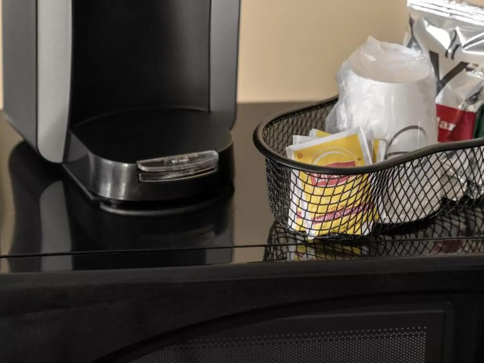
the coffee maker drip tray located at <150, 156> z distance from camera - 102 centimeters
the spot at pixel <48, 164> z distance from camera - 108 centimeters
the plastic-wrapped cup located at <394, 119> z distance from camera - 98 centimeters
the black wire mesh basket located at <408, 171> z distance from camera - 99 centimeters
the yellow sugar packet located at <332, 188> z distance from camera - 95 centimeters
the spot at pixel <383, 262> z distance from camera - 95 centimeters
